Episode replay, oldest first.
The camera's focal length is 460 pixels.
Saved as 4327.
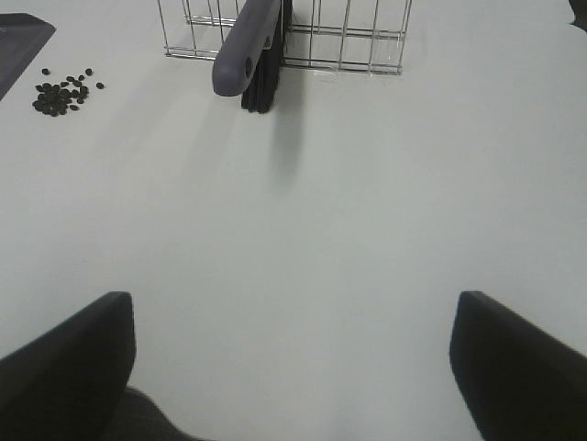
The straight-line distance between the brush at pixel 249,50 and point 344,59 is 25 cm.
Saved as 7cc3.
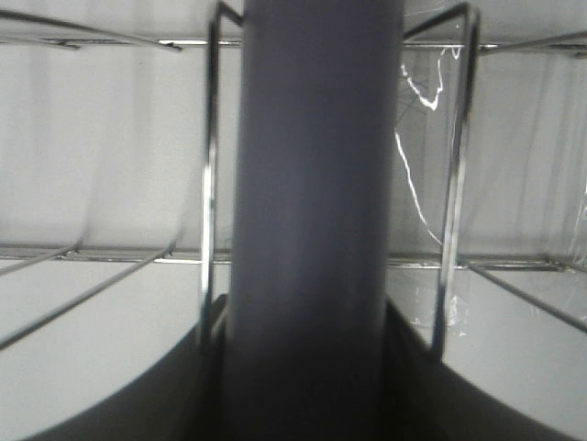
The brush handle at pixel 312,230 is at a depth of 8 cm.
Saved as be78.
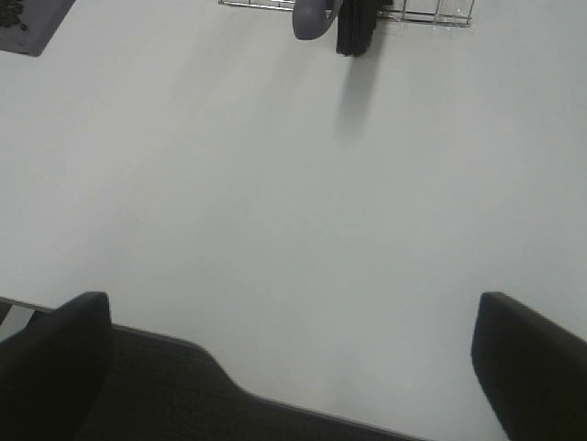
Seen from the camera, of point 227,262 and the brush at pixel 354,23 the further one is the brush at pixel 354,23.
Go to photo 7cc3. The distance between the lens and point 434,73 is 18 cm.
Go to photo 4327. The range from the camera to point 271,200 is 45 cm.
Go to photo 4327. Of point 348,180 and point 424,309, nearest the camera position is point 424,309.
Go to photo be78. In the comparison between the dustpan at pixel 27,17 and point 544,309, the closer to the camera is point 544,309.
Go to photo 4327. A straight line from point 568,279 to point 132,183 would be 41 cm long.
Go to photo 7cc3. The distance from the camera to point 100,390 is 7 cm.
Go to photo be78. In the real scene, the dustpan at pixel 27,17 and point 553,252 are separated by 62 cm, point to point.
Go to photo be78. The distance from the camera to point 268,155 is 44 cm.
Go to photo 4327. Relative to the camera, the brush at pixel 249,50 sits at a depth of 37 cm.
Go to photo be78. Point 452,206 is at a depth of 40 cm.
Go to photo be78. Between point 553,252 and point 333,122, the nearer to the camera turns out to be point 553,252.
